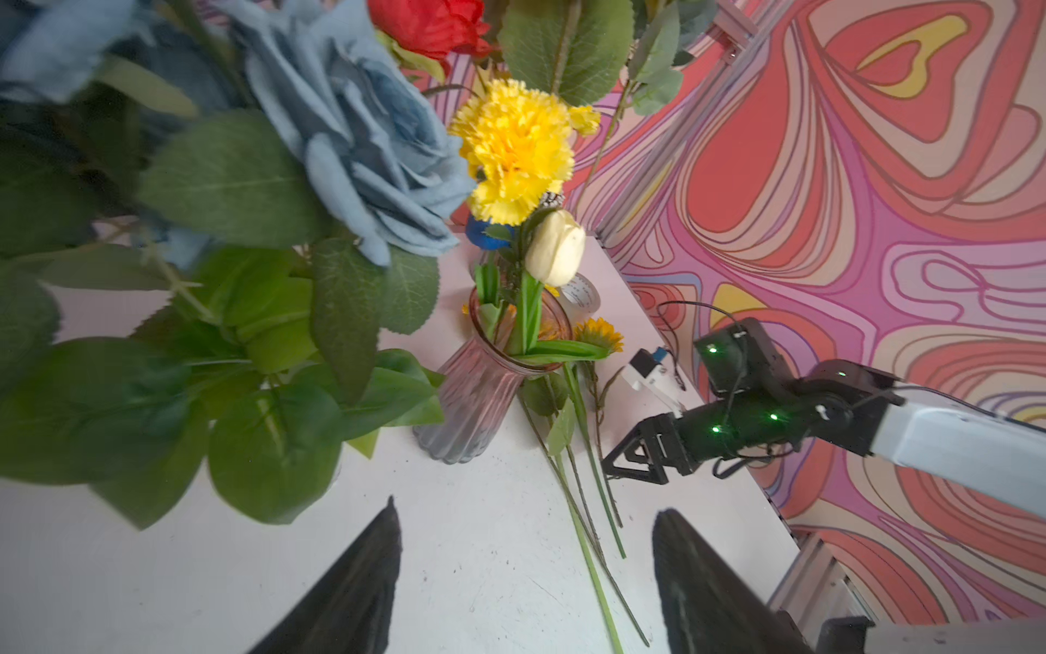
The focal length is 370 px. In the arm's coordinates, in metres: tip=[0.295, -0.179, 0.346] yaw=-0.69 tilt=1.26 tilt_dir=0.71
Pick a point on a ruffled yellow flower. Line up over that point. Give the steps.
Ruffled yellow flower: at (514, 126)
Where the gripper would land: (345, 634)
Gap right in the picture ~ -0.021 m (as if seen from straight overhead; perspective puts the point's pixel right of the landing spot)
Gap up in the picture ~ 0.157 m
Picture right, in the arm's axes = (cos(yaw), sin(yaw)) = (cos(-0.69), sin(-0.69)) = (0.771, -0.637)
Picture up, in the arm's axes = (-sin(yaw), cos(yaw)) = (0.637, 0.771)
Move = gap right * picture right + gap up * picture up = -0.021 * (0.771, -0.637) + 0.157 * (0.637, 0.771) = (0.084, 0.134) m
Target = tip + move = (0.295, -0.179) + (0.084, 0.134) = (0.379, -0.045) m
Length of the move = sqrt(0.084**2 + 0.134**2) = 0.158 m
Lined up to begin with (within 0.02 m)? 0.158 >= 0.02, so no
